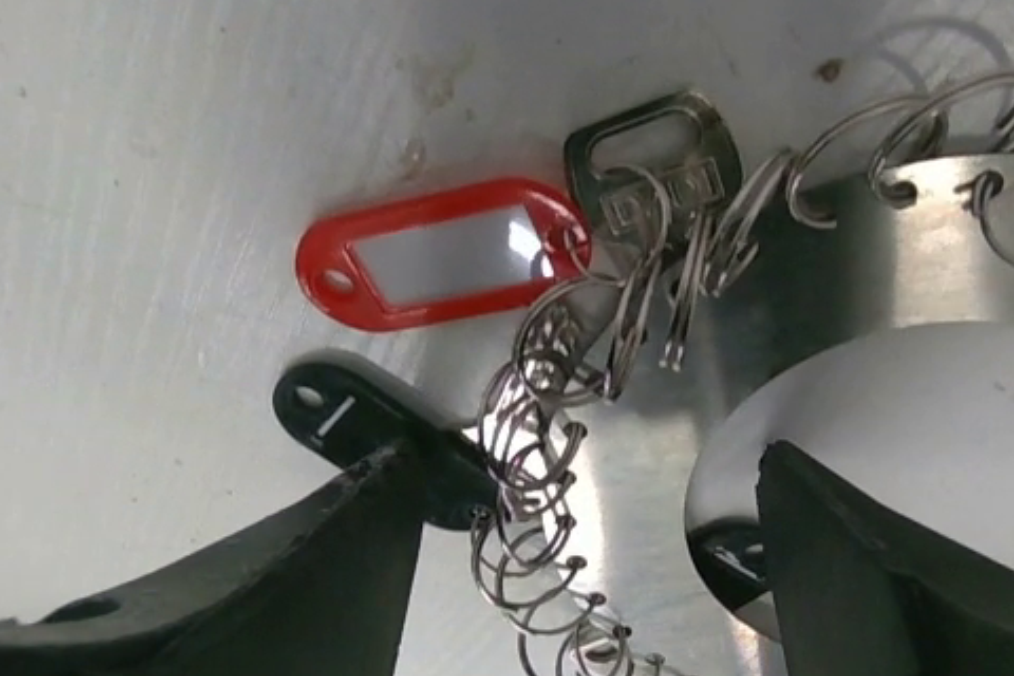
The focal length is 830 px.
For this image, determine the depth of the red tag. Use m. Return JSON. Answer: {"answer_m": 0.130}
